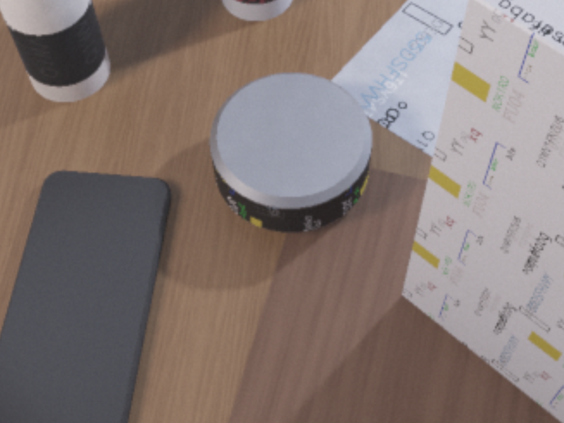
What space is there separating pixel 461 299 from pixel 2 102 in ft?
0.946

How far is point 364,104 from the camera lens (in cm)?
51.8

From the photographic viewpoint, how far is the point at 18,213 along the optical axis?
1.604 feet

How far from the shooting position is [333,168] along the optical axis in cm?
45.6

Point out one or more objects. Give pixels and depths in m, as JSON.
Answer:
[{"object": "can", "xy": [290, 152], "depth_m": 0.461}]

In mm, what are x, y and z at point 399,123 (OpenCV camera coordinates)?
(67, -50, 511)

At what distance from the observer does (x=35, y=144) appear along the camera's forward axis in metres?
0.510

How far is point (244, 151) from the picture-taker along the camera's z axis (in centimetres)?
46.2

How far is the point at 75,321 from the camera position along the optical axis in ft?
1.473

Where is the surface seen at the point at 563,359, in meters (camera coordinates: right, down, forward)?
(0.119, 0.062, 0.382)

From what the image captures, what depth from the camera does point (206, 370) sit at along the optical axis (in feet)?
1.457

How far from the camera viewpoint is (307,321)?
0.454 metres
